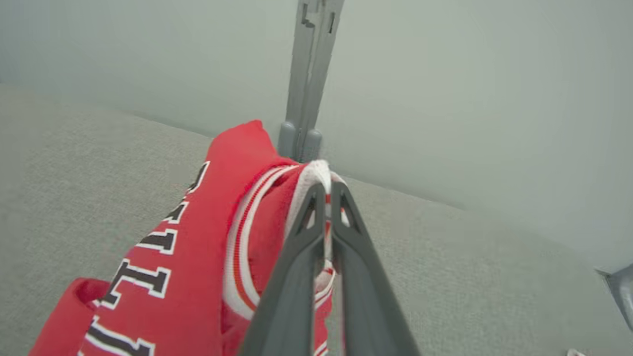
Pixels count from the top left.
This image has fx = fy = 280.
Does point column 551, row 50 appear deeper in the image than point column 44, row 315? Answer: Yes.
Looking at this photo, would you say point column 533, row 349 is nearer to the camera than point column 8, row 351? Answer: No.
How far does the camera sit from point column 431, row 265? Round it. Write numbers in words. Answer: Thirteen inches.
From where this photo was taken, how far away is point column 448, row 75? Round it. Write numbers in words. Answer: Twenty-one inches.
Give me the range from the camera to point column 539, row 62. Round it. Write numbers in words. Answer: Nineteen inches.
